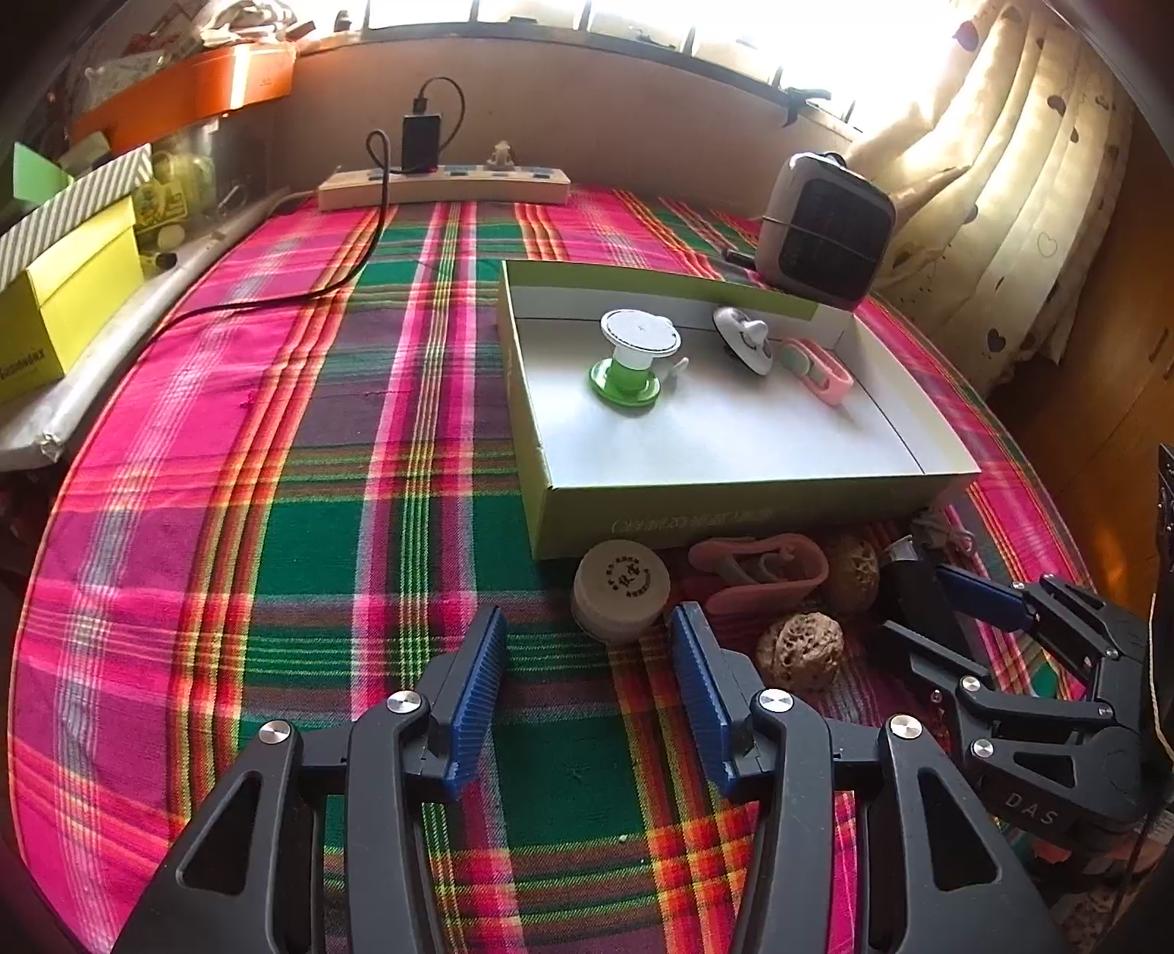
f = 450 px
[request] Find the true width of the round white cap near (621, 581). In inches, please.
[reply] About 1.0 inches
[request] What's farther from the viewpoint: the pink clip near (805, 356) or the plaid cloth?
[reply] The pink clip
